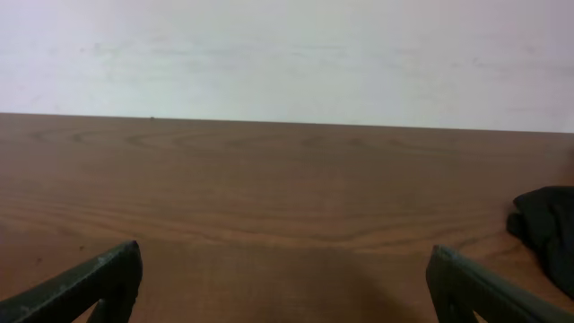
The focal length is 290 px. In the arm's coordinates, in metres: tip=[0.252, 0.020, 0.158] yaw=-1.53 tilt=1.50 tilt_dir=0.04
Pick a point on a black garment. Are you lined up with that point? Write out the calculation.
Black garment: pixel (541, 224)
Going straight down, the gripper lands: below the picture
Gap right in the picture: about 0.273 m
Gap up in the picture: about 0.177 m
Picture right, in the arm's axes = (cos(yaw), sin(yaw)) = (cos(-1.53), sin(-1.53)) = (0.041, -0.999)
Picture up, in the arm's axes = (-sin(yaw), cos(yaw)) = (0.999, 0.041)
Move = gap right * picture right + gap up * picture up = 0.273 * (0.041, -0.999) + 0.177 * (0.999, 0.041) = (0.188, -0.265) m
Goal = tip + move = (0.252, 0.020) + (0.188, -0.265) = (0.440, -0.245) m
Length of the move = sqrt(0.188^2 + (-0.265)^2) = 0.325 m
Lined up (within 0.02 m)? 0.325 >= 0.02, so no
